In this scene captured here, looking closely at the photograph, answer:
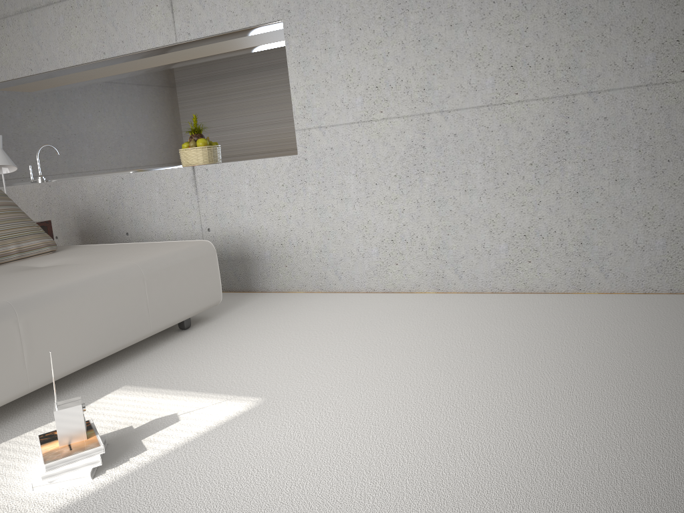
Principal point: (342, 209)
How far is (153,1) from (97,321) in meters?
2.72

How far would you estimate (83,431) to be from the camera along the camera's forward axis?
2.08m

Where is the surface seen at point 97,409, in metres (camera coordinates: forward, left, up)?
(2.60, 1.08, -0.88)

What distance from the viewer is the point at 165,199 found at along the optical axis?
480 cm

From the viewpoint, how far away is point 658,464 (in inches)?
68.3

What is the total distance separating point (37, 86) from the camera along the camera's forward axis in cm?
586

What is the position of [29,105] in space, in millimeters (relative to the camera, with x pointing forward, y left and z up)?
(7177, 3804, 1257)

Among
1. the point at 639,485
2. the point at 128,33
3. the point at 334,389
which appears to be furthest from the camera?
the point at 128,33

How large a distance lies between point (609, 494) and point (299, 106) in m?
3.16

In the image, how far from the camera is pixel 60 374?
2.77 m

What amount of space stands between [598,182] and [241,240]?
2.55 m

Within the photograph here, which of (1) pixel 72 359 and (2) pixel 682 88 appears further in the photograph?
(2) pixel 682 88

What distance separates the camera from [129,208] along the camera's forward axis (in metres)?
4.97

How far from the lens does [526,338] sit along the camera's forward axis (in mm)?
2902

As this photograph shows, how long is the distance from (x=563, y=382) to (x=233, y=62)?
7814mm

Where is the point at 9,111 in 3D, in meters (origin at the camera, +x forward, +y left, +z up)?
(6.93, 3.91, 1.15)

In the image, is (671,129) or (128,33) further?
(128,33)

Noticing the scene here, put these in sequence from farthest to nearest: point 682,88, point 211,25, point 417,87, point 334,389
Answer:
point 211,25, point 417,87, point 682,88, point 334,389

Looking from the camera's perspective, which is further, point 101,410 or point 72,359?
point 72,359

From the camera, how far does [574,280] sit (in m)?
3.58

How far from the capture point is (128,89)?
8.68m

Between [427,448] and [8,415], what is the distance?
190 centimetres

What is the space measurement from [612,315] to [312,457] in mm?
1902
